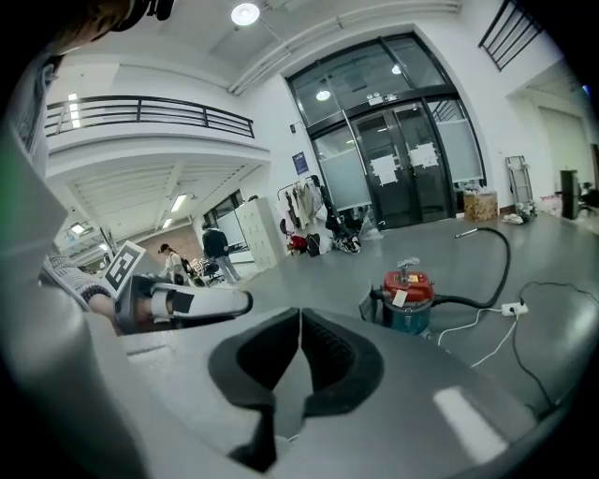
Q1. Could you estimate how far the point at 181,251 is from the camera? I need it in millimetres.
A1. ~5383mm

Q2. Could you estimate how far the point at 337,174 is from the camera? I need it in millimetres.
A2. ~2971mm

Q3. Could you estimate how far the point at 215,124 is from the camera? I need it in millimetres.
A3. ~2140mm

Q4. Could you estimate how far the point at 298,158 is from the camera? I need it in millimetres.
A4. ~2877mm

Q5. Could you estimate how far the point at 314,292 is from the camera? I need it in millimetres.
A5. ~1596mm

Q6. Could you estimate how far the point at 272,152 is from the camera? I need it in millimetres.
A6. ~3097mm

